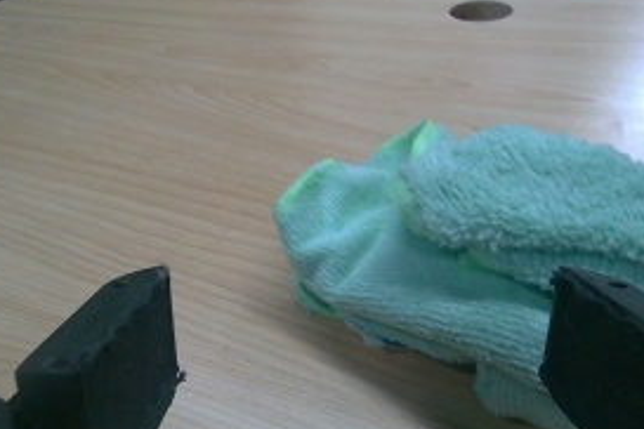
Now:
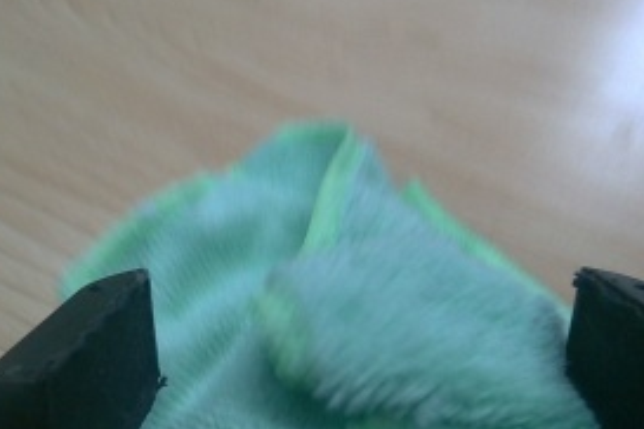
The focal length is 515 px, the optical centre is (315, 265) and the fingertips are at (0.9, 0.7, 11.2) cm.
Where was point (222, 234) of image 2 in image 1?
[363, 182]
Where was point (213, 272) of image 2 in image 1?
[358, 205]
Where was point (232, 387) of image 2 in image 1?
[382, 260]
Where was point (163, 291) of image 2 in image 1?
[330, 214]
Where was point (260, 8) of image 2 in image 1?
[334, 78]
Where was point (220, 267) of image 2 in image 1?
[361, 204]
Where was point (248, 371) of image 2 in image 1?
[392, 248]
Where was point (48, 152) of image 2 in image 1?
[206, 173]
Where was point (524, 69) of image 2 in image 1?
[535, 94]
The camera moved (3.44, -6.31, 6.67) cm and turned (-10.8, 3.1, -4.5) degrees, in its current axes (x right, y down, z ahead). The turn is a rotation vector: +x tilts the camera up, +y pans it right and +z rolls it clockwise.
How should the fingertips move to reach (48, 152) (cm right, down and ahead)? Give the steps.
Same point in image 1: (206, 173)
Lens distortion: small
With the camera's turn undone = (206, 173) rotated by (10.8, -3.1, 4.5) degrees = (182, 56)
Shift in x = 182 - 48 = 134 px
Pixels from centre = 182 - 315 = -133 px
Depth = (focal length * move right - pixels from centre * move ahead) / shift = (515 * 3.44 - (-133) * 6.67) / 134 = (1771.6 - (-887.11)) / 134 = 2658.71 / 134 = 19.8 cm
Right of the camera = (x - centre x) * depth / focal length = (48 - 315) * 19.8 / 515 = -10.3 cm
Down from the camera = (y - centre y) * depth / focal length = (152 - 265) * 19.8 / 515 = -4.3 cm
From the fingertips = (right, down, depth) - fingertips = (-10.3, -4.3, 19.8) - (0.9, 0.7, 11.2) = (-11.2, -5.0, 8.6) cm
Between the fingers? no
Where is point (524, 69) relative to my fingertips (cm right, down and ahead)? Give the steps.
Same point in image 1: (535, 94)
Lens distortion: small
With the camera's turn undone = (535, 94) rotated by (10.8, -3.1, 4.5) degrees = (536, 2)
Shift in y = 2 - 69 = -67 px
Pixels from centre = 2 - 265 = -263 px
Depth = (focal length * move down - pixels from centre * move ahead) / shift = (515 * (-6.31) - (-263) * 6.67) / (-67) = (-3249.65 - (-1754.21)) / (-67) = -1495.44 / (-67) = 22.3 cm
Right of the camera = (x - centre x) * depth / focal length = (524 - 315) * 22.3 / 515 = 9.0 cm
Down from the camera = (y - centre y) * depth / focal length = (69 - 265) * 22.3 / 515 = -8.5 cm
From the fingertips = (right, down, depth) - fingertips = (9.0, -8.5, 22.3) - (0.9, 0.7, 11.2) = (8.1, -9.2, 11.1) cm
Between the fingers? no
